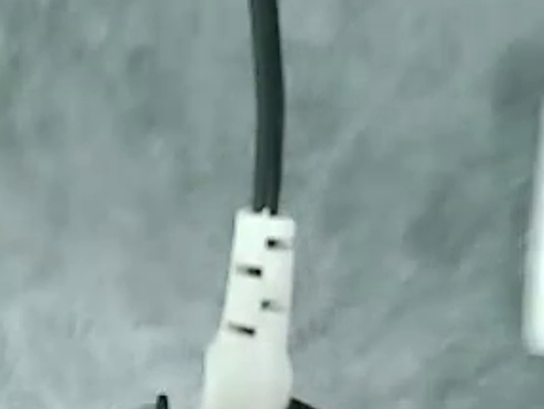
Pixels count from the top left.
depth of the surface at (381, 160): 176mm.
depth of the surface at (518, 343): 177mm.
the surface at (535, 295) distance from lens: 158mm.
